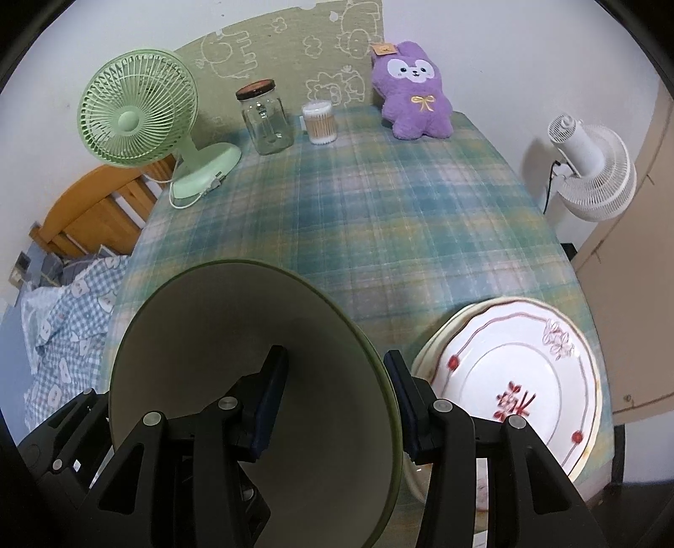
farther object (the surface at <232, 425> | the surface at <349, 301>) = the surface at <349, 301>
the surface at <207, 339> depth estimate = 11.4 centimeters
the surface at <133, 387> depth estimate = 9.1 centimeters
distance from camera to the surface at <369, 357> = 6.7 centimeters
